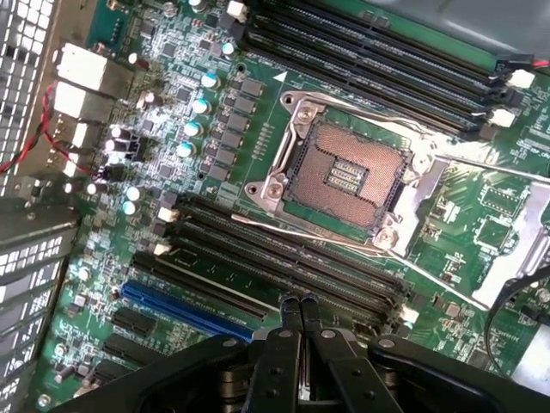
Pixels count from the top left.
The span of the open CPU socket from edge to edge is 6 cm.
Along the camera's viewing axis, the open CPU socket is 19 cm out.
